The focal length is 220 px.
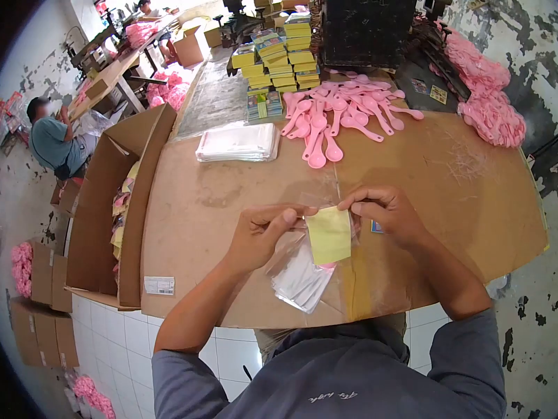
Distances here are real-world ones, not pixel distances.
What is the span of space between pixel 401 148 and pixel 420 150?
0.052 metres

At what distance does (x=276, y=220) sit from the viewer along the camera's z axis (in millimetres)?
256

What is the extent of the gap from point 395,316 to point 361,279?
10.32 inches

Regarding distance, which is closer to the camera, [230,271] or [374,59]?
[230,271]

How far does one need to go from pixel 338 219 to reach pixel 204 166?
0.346 m

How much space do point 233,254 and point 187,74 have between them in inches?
99.40

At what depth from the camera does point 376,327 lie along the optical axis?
43.1cm

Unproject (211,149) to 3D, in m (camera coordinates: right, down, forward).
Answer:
(-0.156, -0.135, 0.463)

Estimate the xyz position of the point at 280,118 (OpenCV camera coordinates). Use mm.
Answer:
(-1, -230, 511)

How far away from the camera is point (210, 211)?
1.441ft

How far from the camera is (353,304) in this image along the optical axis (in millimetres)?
332

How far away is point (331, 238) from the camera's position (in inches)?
11.70

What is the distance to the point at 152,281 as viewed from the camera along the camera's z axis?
1.317ft

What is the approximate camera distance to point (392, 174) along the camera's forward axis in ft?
1.322

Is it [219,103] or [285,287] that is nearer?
[285,287]

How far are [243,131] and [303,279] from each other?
0.337 m

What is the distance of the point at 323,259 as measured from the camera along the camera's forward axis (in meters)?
0.311

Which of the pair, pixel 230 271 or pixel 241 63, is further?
pixel 241 63

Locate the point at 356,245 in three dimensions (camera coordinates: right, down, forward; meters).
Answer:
(0.140, 0.066, 0.372)

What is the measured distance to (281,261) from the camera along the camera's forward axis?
37.7 cm

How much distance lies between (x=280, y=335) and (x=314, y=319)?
202mm

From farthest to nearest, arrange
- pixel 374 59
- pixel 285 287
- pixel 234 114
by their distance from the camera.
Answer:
1. pixel 234 114
2. pixel 374 59
3. pixel 285 287

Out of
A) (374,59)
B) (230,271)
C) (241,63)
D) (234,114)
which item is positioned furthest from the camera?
(234,114)
